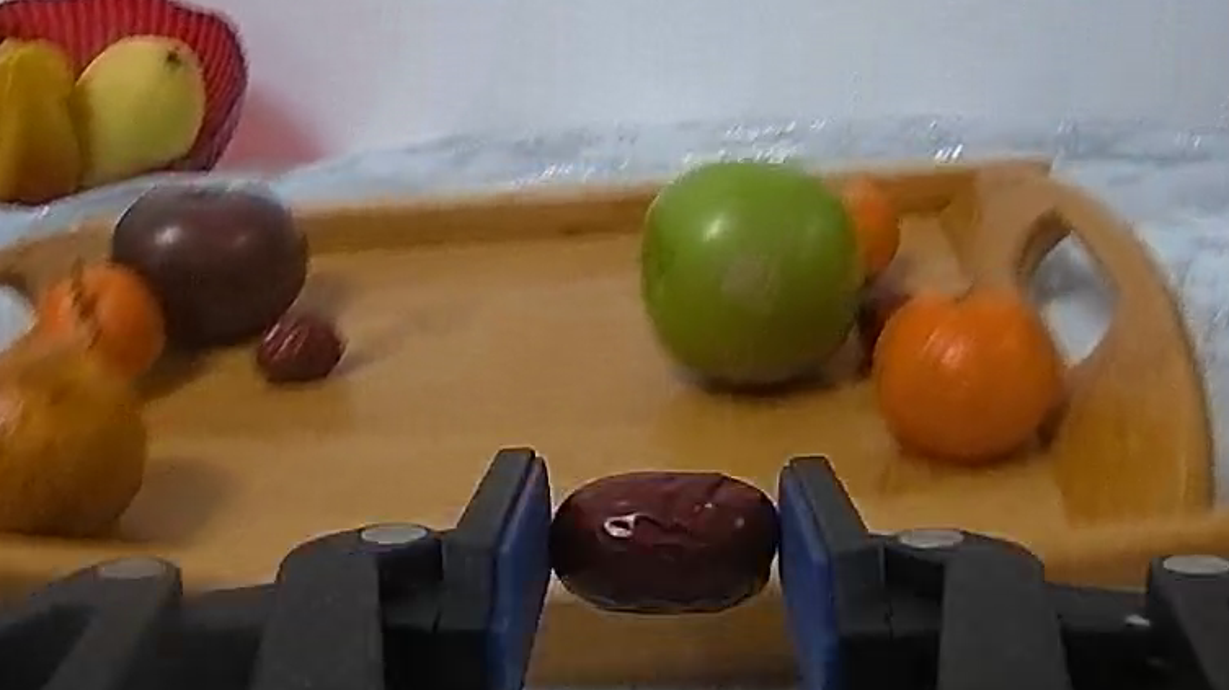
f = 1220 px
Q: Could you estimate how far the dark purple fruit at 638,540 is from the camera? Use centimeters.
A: Roughly 13.3 centimeters from the viewpoint.
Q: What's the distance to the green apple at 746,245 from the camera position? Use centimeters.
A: It's 28.9 centimeters away.
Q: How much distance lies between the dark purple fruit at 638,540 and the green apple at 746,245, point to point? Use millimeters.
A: I'd say 160 millimeters.
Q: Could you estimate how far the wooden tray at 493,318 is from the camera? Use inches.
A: It's 14.8 inches away.
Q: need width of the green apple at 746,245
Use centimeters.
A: Close to 5.5 centimeters.
